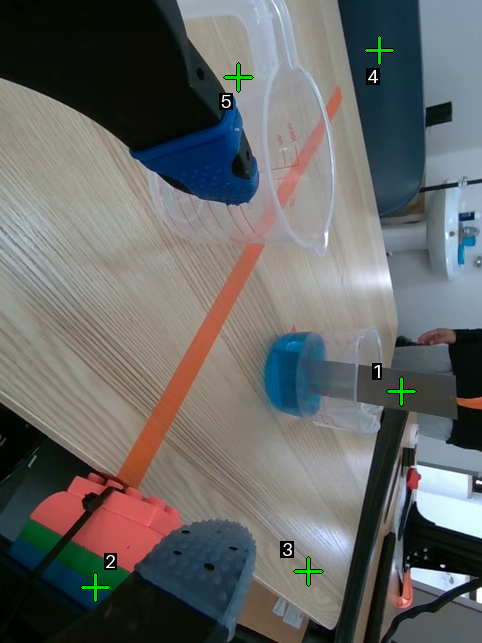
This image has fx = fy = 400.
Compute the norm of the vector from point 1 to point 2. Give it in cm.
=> 25.6 cm
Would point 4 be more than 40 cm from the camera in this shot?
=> yes
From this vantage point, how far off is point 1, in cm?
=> 32.0 cm
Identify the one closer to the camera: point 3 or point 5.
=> point 5
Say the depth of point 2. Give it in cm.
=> 16.1 cm
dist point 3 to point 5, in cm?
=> 52.9 cm
